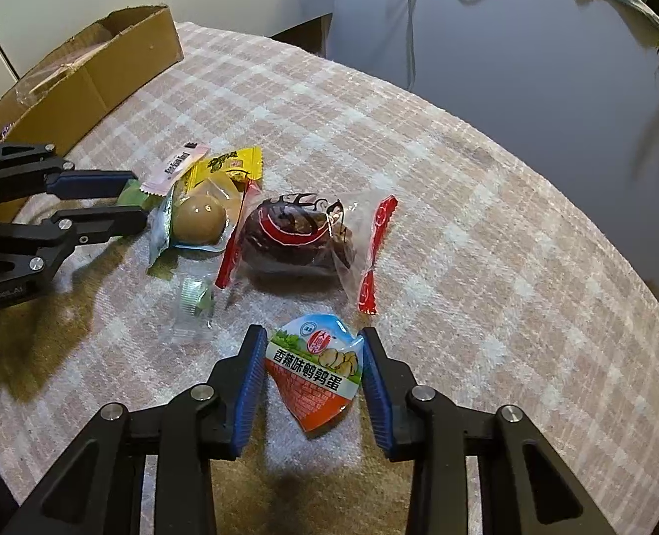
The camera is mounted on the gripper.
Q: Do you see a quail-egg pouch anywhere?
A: Yes.
